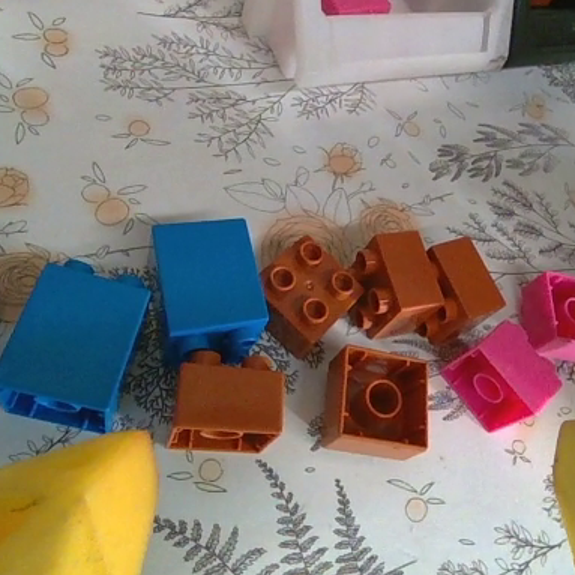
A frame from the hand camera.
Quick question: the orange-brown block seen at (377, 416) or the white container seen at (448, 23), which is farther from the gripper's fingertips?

the white container

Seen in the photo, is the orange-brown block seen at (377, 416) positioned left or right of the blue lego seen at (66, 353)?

right

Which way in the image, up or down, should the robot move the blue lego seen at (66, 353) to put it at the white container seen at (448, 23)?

up

